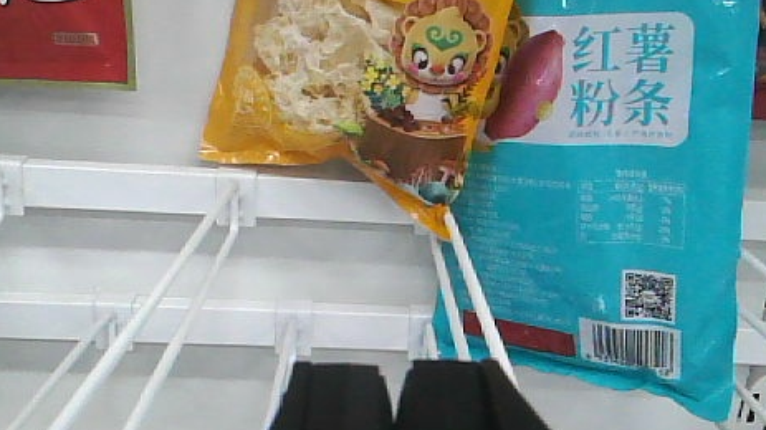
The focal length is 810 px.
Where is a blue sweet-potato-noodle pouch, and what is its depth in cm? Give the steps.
Position in the image: (616, 131)
Endpoints: (486, 109), (748, 127)
Size in the image = √((748 - 486)² + (127 - 109)²) = 263 px
Actual size ≈ 13.8 cm
Depth = focal length × actual size / size in the image = 810 × 13.8 / 263 = 42.5 cm
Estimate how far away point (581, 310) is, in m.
0.476
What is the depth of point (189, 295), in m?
0.581
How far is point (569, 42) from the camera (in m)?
0.442
